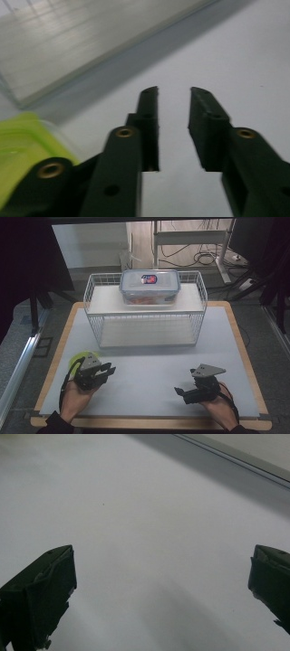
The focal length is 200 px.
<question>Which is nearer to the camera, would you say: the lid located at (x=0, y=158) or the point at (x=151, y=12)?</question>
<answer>The lid located at (x=0, y=158).</answer>
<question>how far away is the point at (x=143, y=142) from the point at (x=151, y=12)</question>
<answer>23.4 centimeters.</answer>
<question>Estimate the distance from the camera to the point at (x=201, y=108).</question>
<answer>8.9 centimeters.</answer>
